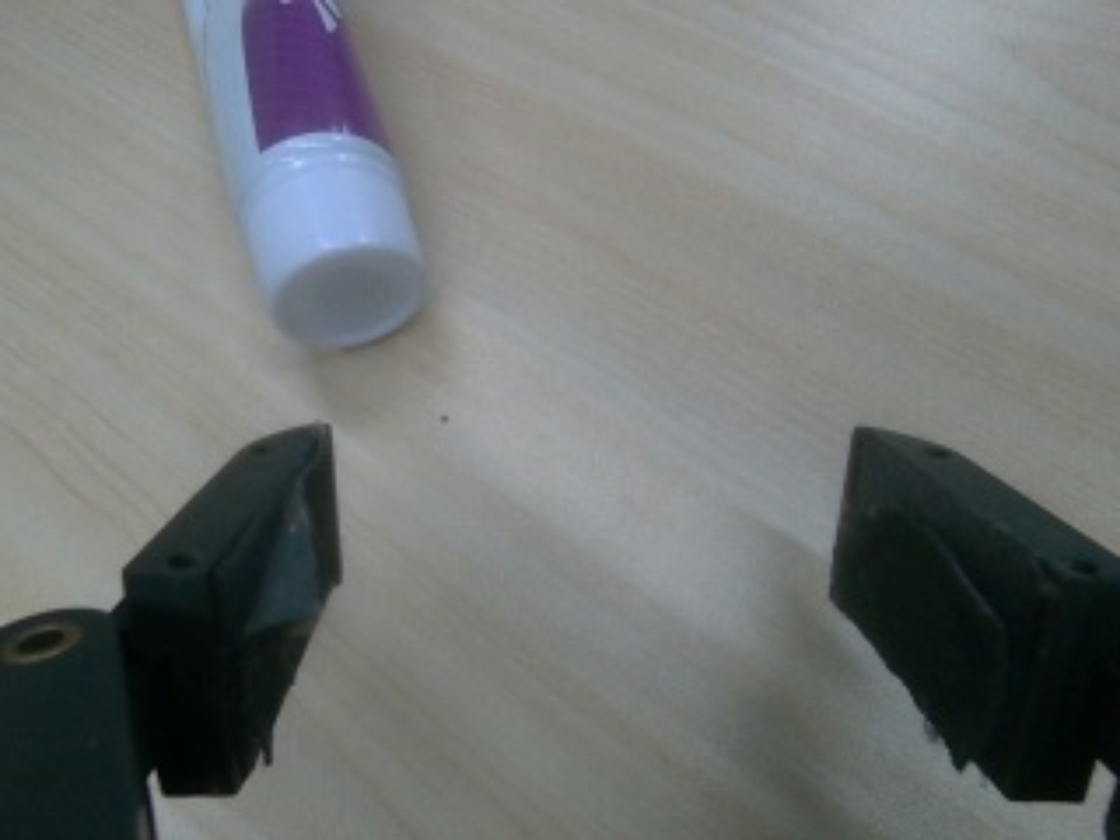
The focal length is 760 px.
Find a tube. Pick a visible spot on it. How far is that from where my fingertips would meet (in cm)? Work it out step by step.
Where the fingertips would meet: at (576, 464), depth ~ 11.2 cm
Tube: at (309, 166), depth ~ 11.9 cm
Forward = object depth - fingertip depth = 11.9 - 11.2 = 0.7 cm
Right of the fingertips ~ -4.1 cm
Down from the fingertips ~ -4.6 cm
Distance = sqrt(forward**2 + right**2 + down**2) = sqrt(0.7**2 + (-4.1)**2 + (-4.6)**2) = 6.2 cm
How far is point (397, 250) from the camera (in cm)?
11.9
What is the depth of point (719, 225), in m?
0.146
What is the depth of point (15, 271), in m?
0.157
